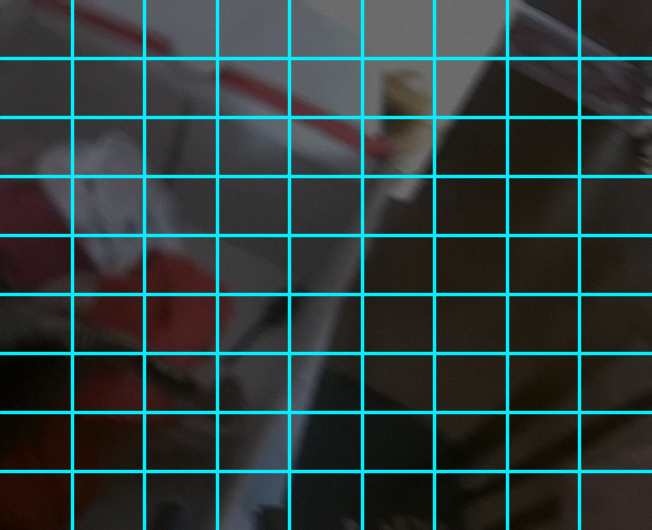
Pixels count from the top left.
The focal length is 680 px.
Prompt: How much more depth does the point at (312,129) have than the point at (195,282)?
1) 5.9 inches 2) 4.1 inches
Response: 2) 4.1 inches

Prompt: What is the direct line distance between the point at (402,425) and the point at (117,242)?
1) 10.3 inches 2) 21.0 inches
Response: 2) 21.0 inches

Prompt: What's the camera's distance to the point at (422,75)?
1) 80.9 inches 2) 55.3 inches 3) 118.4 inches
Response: 2) 55.3 inches

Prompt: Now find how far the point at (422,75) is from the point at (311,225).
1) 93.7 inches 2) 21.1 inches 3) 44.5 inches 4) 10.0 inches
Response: 3) 44.5 inches

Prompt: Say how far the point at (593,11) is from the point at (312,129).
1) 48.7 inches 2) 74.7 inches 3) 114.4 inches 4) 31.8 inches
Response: 3) 114.4 inches

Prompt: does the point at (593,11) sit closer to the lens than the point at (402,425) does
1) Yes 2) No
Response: 2) No

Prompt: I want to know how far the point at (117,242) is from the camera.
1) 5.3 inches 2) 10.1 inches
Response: 2) 10.1 inches

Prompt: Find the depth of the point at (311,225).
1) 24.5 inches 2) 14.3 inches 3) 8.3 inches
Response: 2) 14.3 inches

